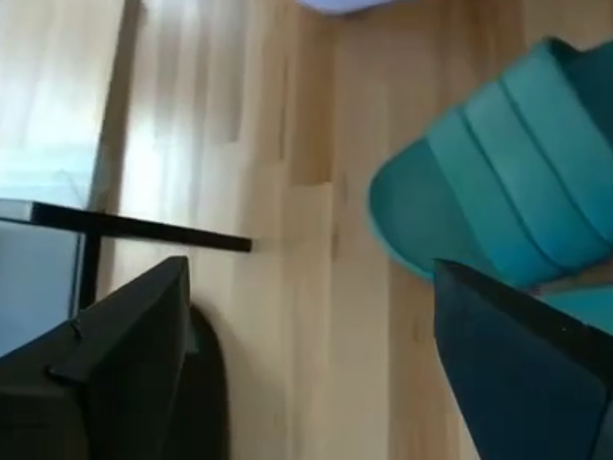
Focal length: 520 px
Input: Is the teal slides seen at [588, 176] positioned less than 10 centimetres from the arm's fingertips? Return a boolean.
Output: false
